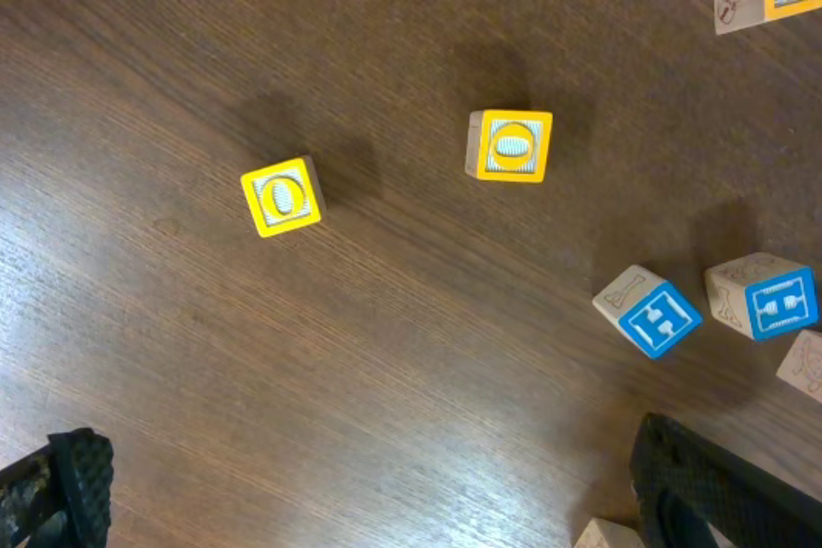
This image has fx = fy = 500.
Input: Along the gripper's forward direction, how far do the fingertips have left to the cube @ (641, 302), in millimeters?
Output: Roughly 139 millimeters.
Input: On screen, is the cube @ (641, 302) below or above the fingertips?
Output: The cube @ (641, 302) appears above the fingertips in the picture.
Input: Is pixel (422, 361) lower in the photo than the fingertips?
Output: No.
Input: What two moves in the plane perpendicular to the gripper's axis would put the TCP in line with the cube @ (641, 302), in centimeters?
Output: Shift 13.7 centimeters right and 4.3 centimeters down.
